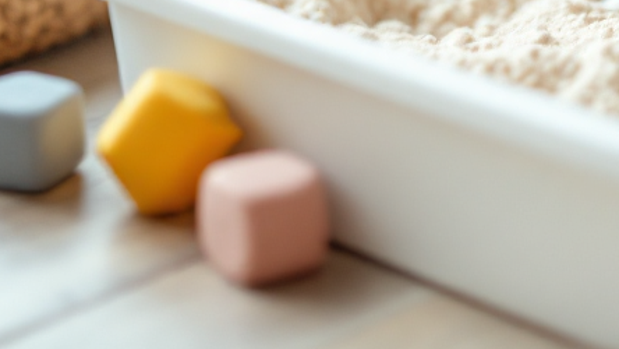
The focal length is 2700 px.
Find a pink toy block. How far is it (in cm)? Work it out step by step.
Position in the image: (262, 218)
Opposite edges: (230, 158), (296, 275)
Apparent span = √((296 − 230)² + (275 − 158)²) = 134 px
Real span ≈ 5.0 cm
Depth = focal length × real span ÷ apparent span = 2700 × 5.0 ÷ 134 = 100.7 cm
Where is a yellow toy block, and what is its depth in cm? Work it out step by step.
Position in the image: (165, 140)
Opposite edges: (138, 211), (194, 78)
Apparent span = √((194 − 138)² + (211 − 78)²) = 144 px
Real span ≈ 5.6 cm
Depth = focal length × real span ÷ apparent span = 2700 × 5.6 ÷ 144 = 105.0 cm
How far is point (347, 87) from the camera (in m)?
1.01
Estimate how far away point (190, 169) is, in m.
1.05
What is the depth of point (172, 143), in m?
1.04
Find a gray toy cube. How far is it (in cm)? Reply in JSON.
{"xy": [24, 131], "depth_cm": 106.3}
